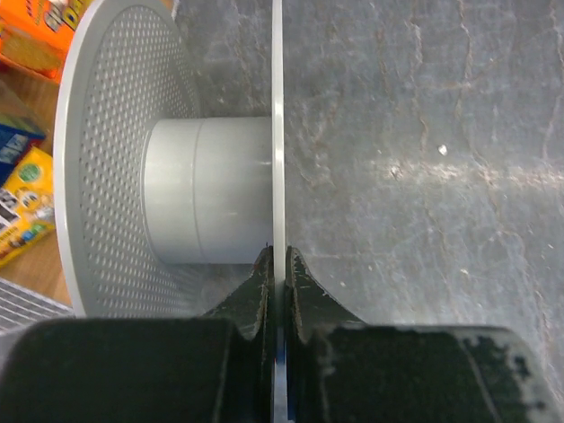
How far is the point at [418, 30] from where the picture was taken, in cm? 29.1cm from the camera.
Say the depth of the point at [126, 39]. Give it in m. About 0.148m from the camera.
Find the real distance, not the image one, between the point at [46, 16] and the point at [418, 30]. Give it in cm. That's roughly 27.5cm.
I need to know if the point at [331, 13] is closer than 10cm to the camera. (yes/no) no
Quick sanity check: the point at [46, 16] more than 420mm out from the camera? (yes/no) no
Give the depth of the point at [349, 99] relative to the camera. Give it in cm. About 29.7cm.
